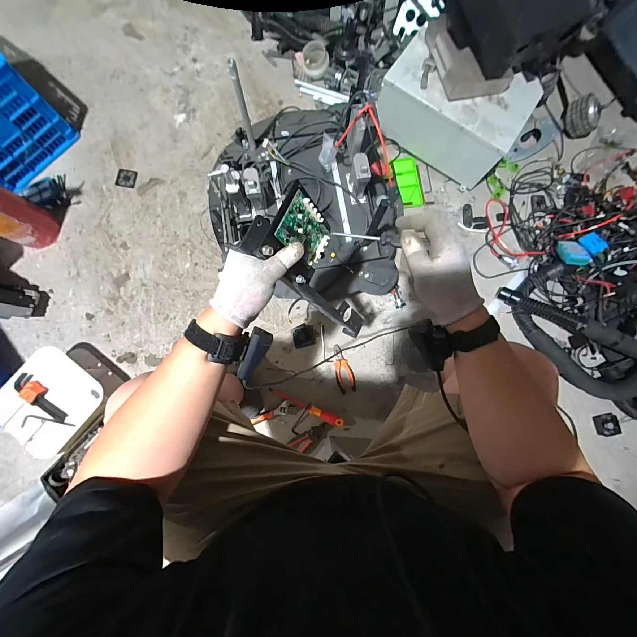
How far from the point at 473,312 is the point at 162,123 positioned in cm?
125.6

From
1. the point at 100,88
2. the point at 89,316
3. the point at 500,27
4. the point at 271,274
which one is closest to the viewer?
the point at 271,274

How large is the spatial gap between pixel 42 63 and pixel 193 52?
0.56 m

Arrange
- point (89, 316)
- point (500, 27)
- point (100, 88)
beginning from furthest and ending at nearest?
point (100, 88)
point (89, 316)
point (500, 27)

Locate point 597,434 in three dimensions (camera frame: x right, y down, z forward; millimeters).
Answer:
(903, 375, 917)

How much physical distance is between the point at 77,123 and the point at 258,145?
0.74 meters

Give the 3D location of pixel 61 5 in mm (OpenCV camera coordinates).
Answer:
(-1008, -1229, 1113)

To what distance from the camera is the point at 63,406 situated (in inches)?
30.57

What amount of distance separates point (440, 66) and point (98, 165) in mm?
1166

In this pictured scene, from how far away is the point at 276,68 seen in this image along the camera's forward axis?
1082mm

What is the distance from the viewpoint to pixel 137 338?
923 millimetres

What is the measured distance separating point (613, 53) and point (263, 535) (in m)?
1.73

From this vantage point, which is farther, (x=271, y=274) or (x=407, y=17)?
(x=407, y=17)

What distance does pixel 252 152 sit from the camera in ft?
2.79

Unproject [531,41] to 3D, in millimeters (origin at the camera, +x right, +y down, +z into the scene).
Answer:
(554, -721, 738)

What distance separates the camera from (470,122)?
2.719 feet

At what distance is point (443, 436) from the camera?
446 mm

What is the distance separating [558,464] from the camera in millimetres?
327

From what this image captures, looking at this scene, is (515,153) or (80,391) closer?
(80,391)

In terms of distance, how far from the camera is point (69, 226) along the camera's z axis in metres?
0.97

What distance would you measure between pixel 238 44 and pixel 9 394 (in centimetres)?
137.8

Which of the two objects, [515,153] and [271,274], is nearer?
[271,274]

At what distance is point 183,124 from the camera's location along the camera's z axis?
40.89 inches
